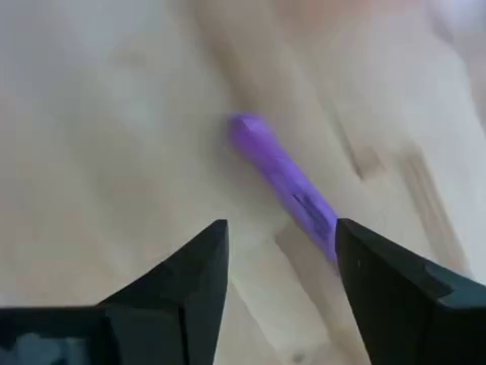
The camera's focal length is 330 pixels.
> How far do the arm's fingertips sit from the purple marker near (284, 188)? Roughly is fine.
About 7 cm
